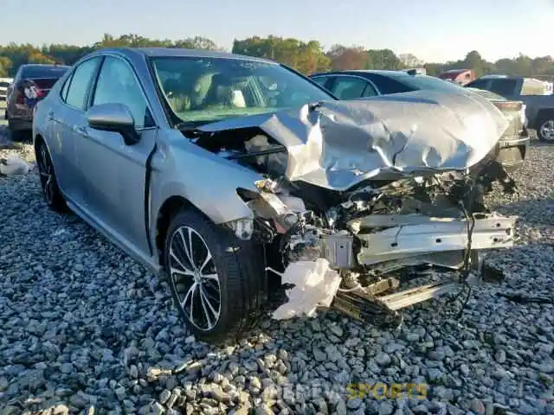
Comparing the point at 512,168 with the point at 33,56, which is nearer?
the point at 512,168

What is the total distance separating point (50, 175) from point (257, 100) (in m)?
2.80

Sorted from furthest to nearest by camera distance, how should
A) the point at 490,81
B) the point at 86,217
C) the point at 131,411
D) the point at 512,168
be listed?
the point at 490,81 > the point at 512,168 > the point at 86,217 > the point at 131,411

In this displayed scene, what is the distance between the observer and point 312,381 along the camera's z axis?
277cm

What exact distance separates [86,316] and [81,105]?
1.97m

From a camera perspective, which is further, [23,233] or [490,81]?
[490,81]

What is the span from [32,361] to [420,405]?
6.82 ft

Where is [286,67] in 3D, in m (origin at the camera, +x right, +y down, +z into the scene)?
(0.08, -1.23, 4.67)

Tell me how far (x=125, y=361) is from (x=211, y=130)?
4.48 ft

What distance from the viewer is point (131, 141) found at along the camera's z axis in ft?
11.5

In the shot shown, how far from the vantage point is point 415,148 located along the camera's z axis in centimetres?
300

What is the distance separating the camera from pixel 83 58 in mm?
4852

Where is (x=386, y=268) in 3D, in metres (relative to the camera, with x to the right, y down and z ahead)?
(0.62, 0.35, 3.02)

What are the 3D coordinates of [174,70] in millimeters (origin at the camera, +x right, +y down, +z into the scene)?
(-733, -980, 3785)

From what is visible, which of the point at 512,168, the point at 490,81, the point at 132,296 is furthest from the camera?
the point at 490,81

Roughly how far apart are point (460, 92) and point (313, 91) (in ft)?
3.81

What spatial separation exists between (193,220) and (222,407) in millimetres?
1023

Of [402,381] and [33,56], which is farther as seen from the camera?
[33,56]

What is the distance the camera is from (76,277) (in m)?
4.09

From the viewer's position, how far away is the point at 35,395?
2.61 metres

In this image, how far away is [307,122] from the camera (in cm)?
288

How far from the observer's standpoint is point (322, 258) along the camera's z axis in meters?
2.63

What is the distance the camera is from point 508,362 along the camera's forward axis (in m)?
3.01
